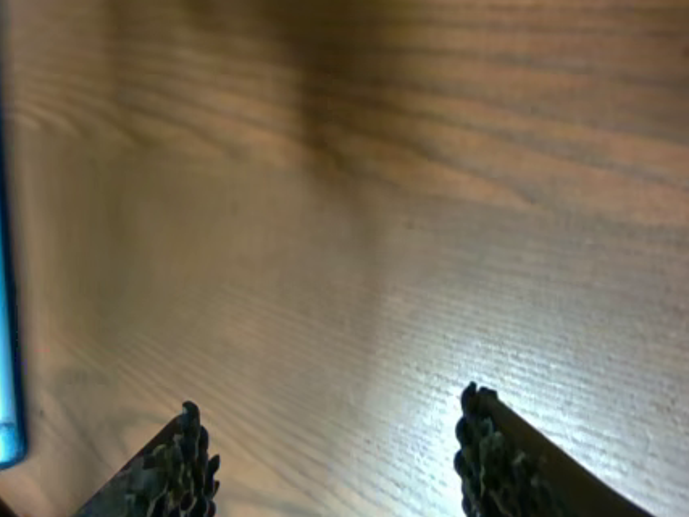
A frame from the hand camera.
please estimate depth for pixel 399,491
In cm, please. Depth: 25.9 cm.
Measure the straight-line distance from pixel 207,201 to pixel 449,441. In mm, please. That's roughly 195 mm.
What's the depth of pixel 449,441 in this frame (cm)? It's roughly 24.3 cm from the lens.
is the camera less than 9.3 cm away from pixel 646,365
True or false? False
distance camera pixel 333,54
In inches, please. The camera is 10.4 in from pixel 333,54.
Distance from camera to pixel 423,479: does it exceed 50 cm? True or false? False
